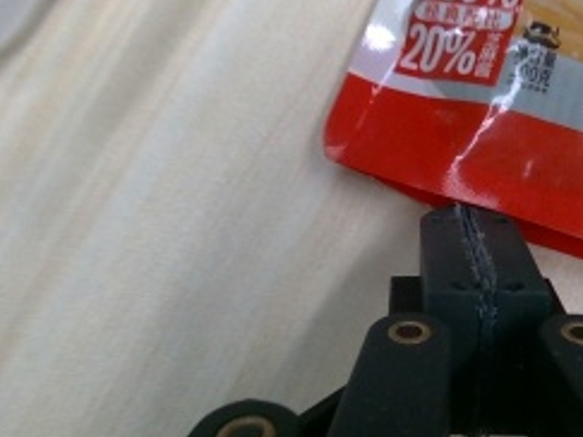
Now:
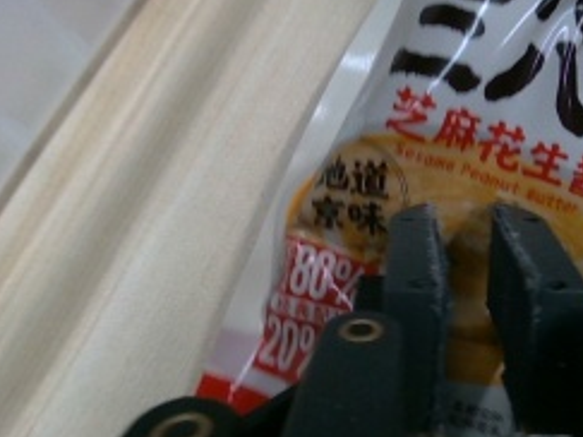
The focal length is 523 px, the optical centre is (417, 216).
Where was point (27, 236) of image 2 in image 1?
out of view
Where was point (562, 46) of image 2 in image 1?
out of view
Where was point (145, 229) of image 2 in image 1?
out of view
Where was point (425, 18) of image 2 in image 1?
out of view
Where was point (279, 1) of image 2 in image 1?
out of view
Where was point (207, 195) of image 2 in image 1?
out of view
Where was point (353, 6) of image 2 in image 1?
out of view
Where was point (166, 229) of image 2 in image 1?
out of view
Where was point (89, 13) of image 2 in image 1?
out of view
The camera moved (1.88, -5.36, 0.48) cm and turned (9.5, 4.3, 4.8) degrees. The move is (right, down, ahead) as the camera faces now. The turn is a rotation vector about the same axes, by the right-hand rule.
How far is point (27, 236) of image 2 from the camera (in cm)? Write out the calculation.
Same point in image 1: out of view, so can't triangulate
Depth by eye ~ 12.7 cm
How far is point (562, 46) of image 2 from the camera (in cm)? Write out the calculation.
Same point in image 1: out of view, so can't triangulate
Depth by eye ~ 10.6 cm
